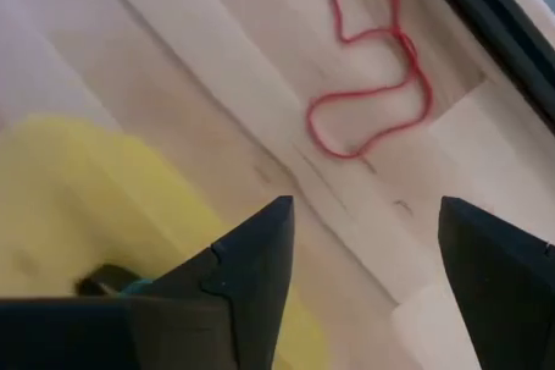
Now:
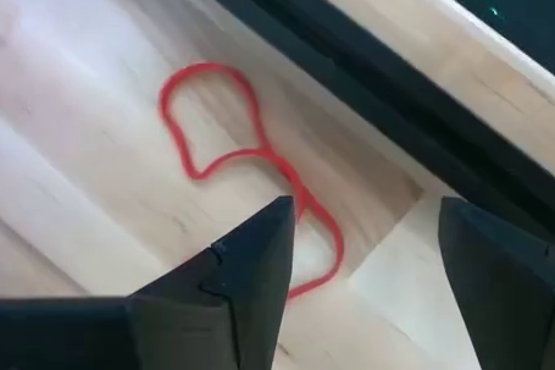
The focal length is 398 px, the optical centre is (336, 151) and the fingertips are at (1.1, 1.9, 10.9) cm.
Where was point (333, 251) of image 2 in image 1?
[422, 107]
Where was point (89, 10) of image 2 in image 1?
out of view
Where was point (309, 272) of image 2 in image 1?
[403, 118]
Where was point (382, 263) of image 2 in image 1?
[454, 120]
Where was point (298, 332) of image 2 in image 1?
[387, 154]
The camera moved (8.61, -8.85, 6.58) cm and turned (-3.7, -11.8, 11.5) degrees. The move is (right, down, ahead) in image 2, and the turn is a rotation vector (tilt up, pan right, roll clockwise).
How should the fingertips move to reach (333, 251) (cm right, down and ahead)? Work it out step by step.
Same point in image 1: (422, 107)
Lens distortion: small
Without the rotation = (422, 107) rotated by (3.7, 11.8, -11.5) degrees = (500, 51)
Shift in y = 51 - 251 = -200 px
Pixels from centre = 51 - 151 = -100 px
Depth = (focal length * move down - pixels from centre * move ahead) / shift = (398 * (-8.85) - (-100) * 6.58) / (-200) = (-3522.3 - (-658)) / (-200) = -2864.3 / (-200) = 14.3 cm
Right of the camera = (x - centre x) * depth / focal length = (333 - 336) * 14.3 / 398 = -0.1 cm
Down from the camera = (y - centre y) * depth / focal length = (251 - 151) * 14.3 / 398 = 3.6 cm
Offset = (right, down, depth) - fingertips = (-0.1, 3.6, 14.3) - (1.1, 1.9, 10.9) = (-1.2, 1.7, 3.4) cm
Between the fingers? no
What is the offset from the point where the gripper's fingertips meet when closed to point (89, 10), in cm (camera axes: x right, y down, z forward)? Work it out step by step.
Same point in image 1: out of view, so can't triangulate
Depth: about 14.8 cm
Right of the camera = (x - centre x) * depth / focal length = (89 - 336) * 14.8 / 398 = -9.2 cm
Down from the camera = (y - centre y) * depth / focal length = (10 - 151) * 14.8 / 398 = -5.2 cm
Offset = (right, down, depth) - fingertips = (-9.2, -5.2, 14.8) - (1.1, 1.9, 10.9) = (-10.3, -7.1, 3.9) cm
Between the fingers? no
